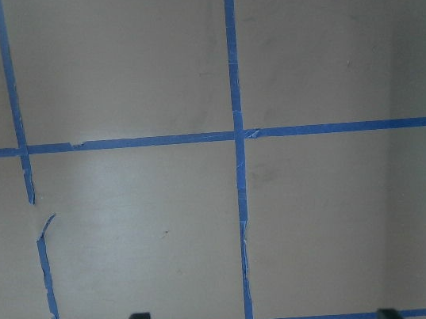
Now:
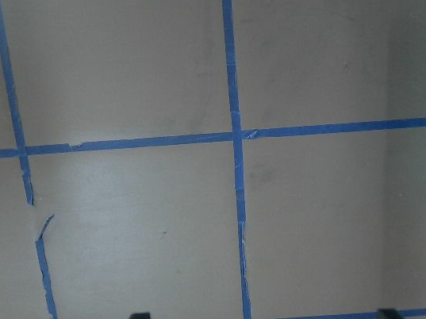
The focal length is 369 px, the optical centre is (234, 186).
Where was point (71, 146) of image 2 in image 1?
[72, 145]
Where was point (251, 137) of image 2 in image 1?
[253, 136]
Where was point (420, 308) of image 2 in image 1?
[422, 308]
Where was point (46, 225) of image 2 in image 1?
[47, 224]
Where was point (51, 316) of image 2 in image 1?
[52, 315]
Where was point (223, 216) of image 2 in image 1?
[224, 216]
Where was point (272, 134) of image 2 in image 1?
[274, 134]
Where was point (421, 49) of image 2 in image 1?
[424, 48]
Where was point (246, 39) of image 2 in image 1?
[248, 37]
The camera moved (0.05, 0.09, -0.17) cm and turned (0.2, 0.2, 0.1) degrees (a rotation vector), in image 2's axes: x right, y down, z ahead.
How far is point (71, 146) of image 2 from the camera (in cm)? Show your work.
In image 1: (72, 145)
Lens distortion: small
Corrected for the turn = (72, 145) rotated by (-0.2, -0.2, -0.1) degrees = (70, 147)
Parallax in x = 70 − 71 = -1 px, too small to triangulate
Depth by eye ≈ 41.9 cm
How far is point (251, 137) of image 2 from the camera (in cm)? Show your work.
In image 1: (253, 136)
Lens distortion: small
Corrected for the turn = (253, 136) rotated by (-0.2, -0.2, -0.1) degrees = (252, 137)
Parallax in x = 252 − 251 = 1 px, too small to triangulate
Depth by eye ≈ 41.7 cm
